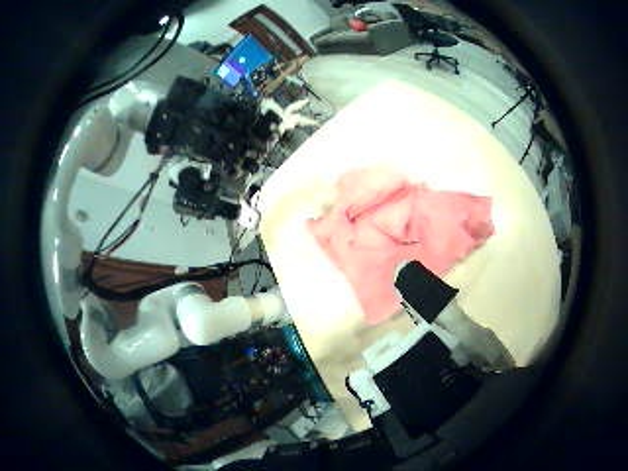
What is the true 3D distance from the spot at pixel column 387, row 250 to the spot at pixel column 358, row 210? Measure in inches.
3.4
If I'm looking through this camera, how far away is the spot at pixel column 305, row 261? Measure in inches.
15.7
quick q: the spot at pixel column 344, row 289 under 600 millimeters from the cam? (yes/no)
yes
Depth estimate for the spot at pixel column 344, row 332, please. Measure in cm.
30.1
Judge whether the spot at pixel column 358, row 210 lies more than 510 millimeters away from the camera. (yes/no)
no
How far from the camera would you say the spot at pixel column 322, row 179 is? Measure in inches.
16.4
